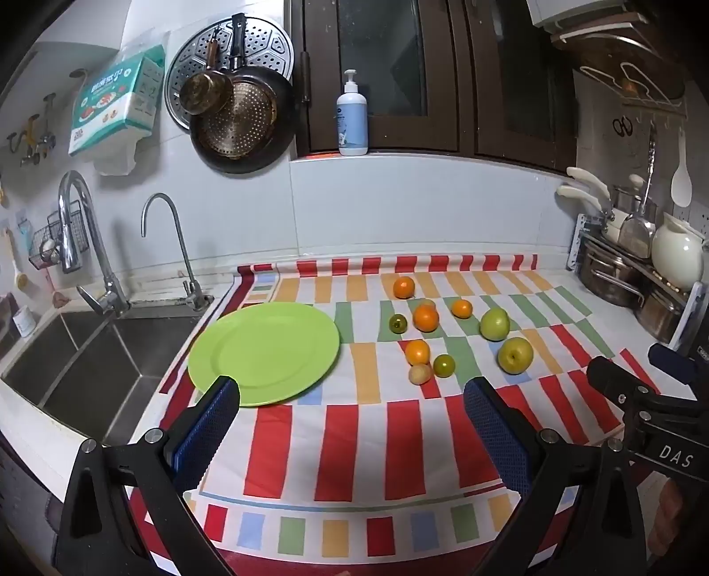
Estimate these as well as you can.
What's the distance to the surface at <578, 288> from the camera position?
50.3 cm
Tell me the distance from the viewpoint to the surface at <347, 105>.
42.5 cm
Tell me whether the surface at <450, 467> is closer to the camera than the surface at <195, 320>.
yes
Next: depth of the surface at <328, 317> minus depth of the surface at <437, 371>.
9.4 cm
Estimate how far from the lens the surface at <360, 184> is.
50.6 cm
